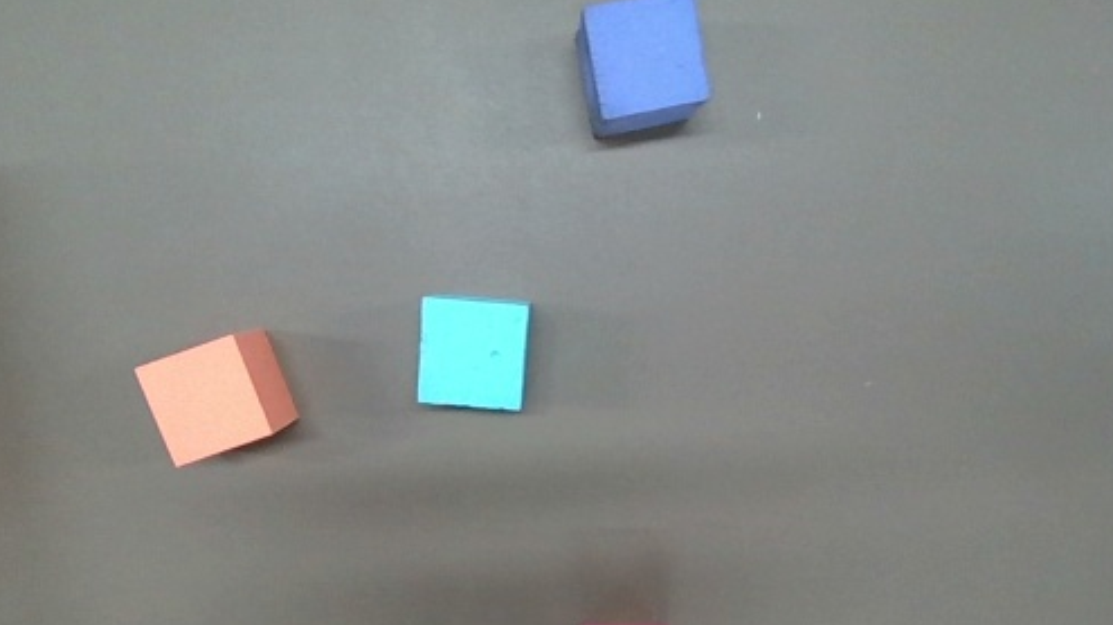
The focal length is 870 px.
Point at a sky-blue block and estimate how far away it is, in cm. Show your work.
Location: (639, 46)
Endpoints: (583, 74), (702, 50)
Size in the image = √((702 − 583)² + (74 − 50)²) = 121 px
Physical size ≈ 6.3 cm
Distance from the camera = focal length × physical size ÷ size in the image = 870 × 6.3 ÷ 121 = 45.3 cm
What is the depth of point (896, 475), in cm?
56.0
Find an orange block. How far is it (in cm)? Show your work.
Location: (219, 396)
Endpoints: (156, 417), (281, 374)
Size in the image = √((281 − 156)² + (417 − 374)²) = 132 px
Physical size ≈ 7.6 cm
Distance from the camera = focal length × physical size ÷ size in the image = 870 × 7.6 ÷ 132 = 50.1 cm
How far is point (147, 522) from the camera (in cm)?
56.0
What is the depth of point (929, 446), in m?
0.557
